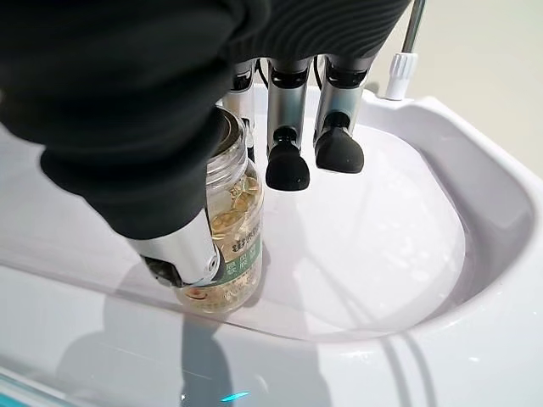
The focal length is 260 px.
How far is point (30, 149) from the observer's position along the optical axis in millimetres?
312

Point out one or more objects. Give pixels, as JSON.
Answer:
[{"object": "bottle", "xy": [232, 246]}]

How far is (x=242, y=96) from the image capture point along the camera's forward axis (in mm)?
122
